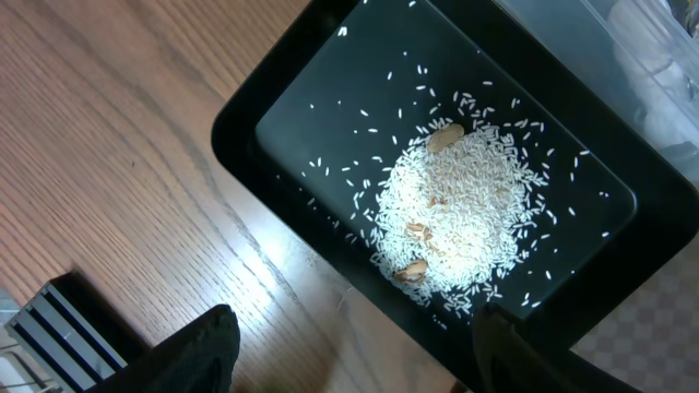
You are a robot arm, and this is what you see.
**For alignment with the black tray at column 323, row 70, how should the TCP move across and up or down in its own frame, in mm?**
20 mm to the left, then 42 mm up

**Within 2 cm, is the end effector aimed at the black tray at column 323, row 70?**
no

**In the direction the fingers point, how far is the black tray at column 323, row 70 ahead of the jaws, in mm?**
around 202 mm

